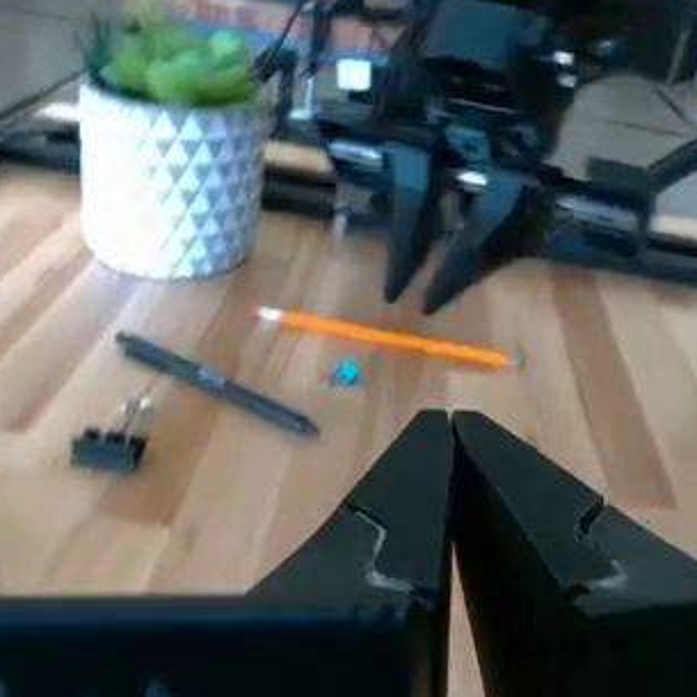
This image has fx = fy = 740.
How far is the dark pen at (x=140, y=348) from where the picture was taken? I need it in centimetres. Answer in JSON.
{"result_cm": 45.5}
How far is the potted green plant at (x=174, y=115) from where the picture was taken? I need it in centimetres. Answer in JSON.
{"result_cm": 47.9}
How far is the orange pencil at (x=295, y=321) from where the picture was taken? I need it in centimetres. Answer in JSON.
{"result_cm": 52.1}
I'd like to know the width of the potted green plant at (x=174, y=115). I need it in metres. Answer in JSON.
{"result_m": 0.125}
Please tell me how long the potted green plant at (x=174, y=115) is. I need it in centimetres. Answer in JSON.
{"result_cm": 17.7}
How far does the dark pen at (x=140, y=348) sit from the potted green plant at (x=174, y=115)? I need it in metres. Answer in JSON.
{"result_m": 0.153}
